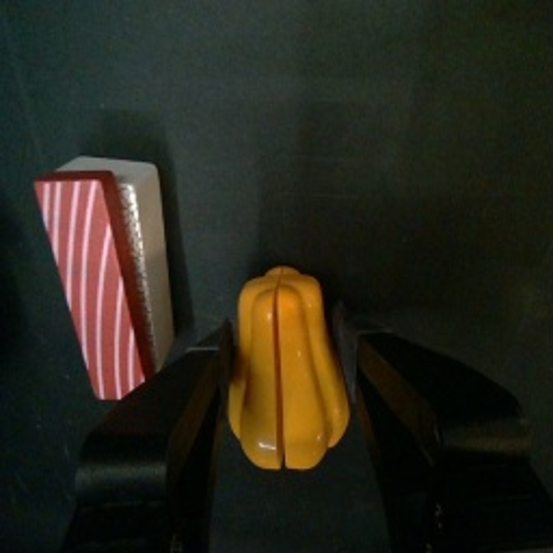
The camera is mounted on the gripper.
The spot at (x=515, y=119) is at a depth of 4 in.
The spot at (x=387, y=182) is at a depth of 5 in.
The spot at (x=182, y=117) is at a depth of 5 in.
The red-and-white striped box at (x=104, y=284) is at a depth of 5 in.
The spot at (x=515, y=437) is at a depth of 3 in.
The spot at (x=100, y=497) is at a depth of 3 in.
